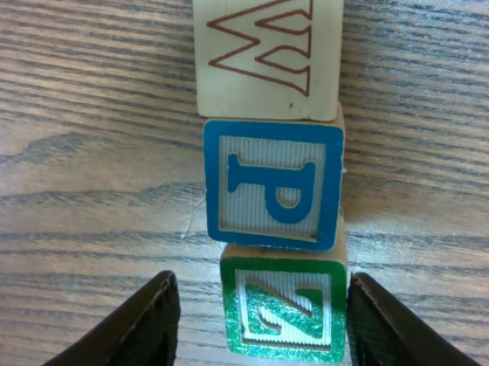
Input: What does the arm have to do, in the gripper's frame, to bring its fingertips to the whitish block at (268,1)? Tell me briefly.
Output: It needs 0.2cm right, 6.8cm up and 0.5cm forward.
